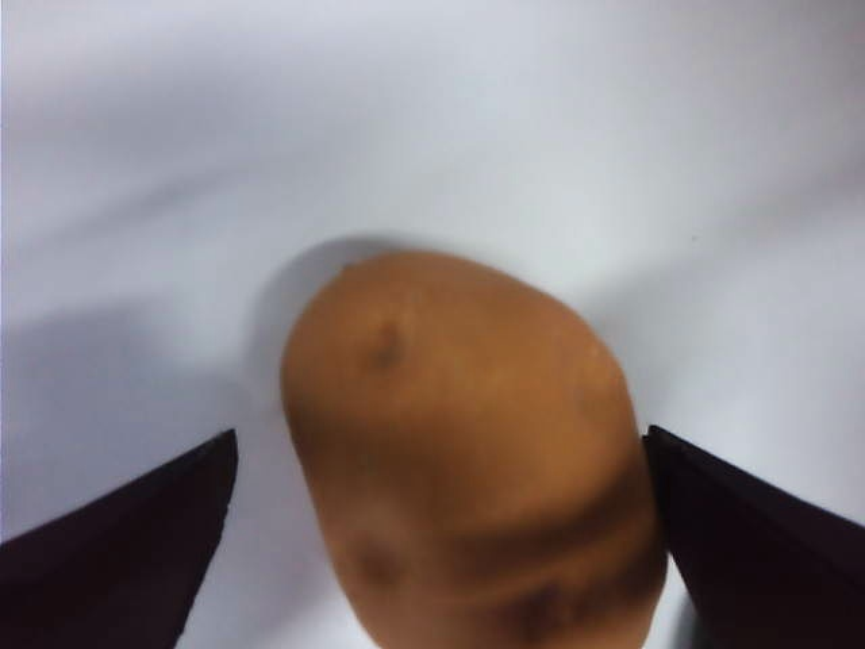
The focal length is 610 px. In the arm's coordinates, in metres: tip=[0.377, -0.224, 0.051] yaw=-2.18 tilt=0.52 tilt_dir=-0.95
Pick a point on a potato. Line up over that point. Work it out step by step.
Potato: pixel (466, 453)
Spot straight below the gripper: (442, 449)
Gap right in the picture ≈ -0.002 m
Gap up in the picture ≈ 0.001 m
Picture right, in the arm's axes = (cos(yaw), sin(yaw)) = (cos(-2.18), sin(-2.18)) = (-0.572, -0.820)
Picture up, in the arm's axes = (-sin(yaw), cos(yaw)) = (0.820, -0.572)
Move = gap right × picture right + gap up × picture up = -0.002 × (-0.572, -0.820) + 0.001 × (0.820, -0.572) = (0.002, 0.001) m
New position = tip + move = (0.377, -0.224) + (0.002, 0.001) = (0.379, -0.223) m
Length of the move = √(0.002² + 0.001²) = 0.002 m
Lined up before the move (within 0.02 m)? 0.002 < 0.02, so yes
